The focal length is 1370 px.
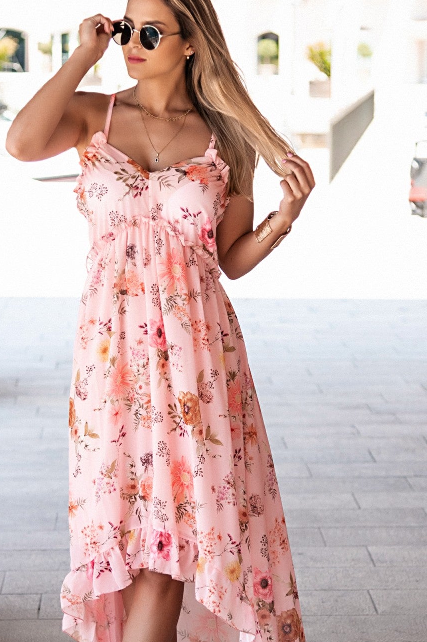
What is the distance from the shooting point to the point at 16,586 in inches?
179

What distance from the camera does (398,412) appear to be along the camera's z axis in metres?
7.04

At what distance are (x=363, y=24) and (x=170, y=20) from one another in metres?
49.0

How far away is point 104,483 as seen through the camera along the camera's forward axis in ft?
9.90

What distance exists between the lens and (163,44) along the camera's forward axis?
3.06 m

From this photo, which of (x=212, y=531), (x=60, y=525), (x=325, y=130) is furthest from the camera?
(x=325, y=130)

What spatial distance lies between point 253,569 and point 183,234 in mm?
774

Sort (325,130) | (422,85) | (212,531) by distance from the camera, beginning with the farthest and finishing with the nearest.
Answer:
(422,85) → (325,130) → (212,531)

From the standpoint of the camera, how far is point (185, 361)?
2.99 m

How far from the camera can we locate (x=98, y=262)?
306 centimetres

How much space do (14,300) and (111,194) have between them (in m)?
7.48

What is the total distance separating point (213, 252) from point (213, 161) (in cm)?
21

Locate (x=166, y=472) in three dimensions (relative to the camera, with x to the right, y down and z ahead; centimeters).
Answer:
(-10, 33, 299)

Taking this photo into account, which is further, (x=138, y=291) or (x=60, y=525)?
(x=60, y=525)

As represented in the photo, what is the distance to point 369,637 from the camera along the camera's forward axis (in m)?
4.14

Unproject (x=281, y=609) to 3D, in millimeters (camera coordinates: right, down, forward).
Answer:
(157, 669, 3174)

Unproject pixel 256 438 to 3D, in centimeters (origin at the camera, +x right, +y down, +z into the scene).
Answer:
(10, 27, 317)

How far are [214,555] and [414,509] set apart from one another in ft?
8.48

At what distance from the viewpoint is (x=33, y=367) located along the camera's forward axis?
8055 millimetres

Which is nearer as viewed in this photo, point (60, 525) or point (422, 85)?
point (60, 525)

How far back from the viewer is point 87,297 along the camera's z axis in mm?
3067

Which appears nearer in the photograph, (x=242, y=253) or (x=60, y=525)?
(x=242, y=253)

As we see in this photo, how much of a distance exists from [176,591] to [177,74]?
118 centimetres
